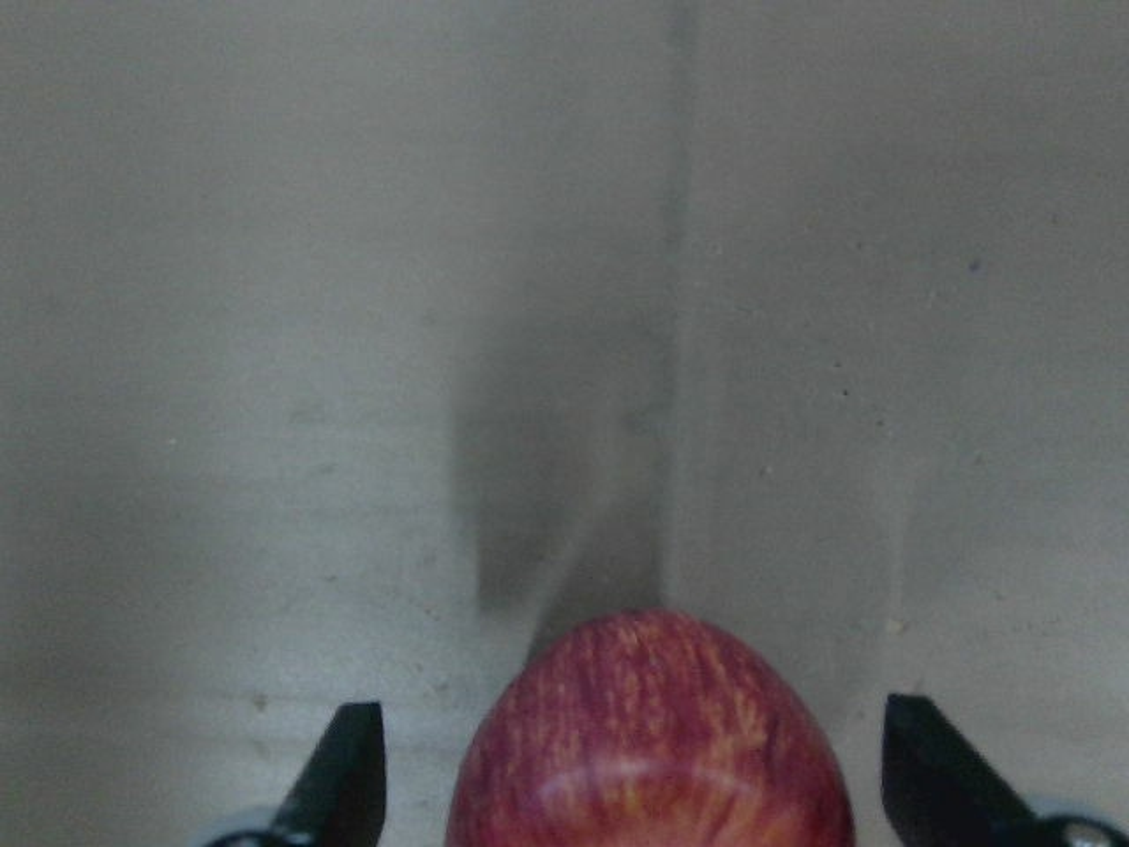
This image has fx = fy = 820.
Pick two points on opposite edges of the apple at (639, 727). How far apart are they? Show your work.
Actual size: about 4.8 cm
Edge pixels: (478, 727), (819, 727)
Apparent size = 819 - 478 = 341 px
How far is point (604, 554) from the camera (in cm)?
16.0
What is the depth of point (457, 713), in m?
0.163
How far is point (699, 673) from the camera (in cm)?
11.0
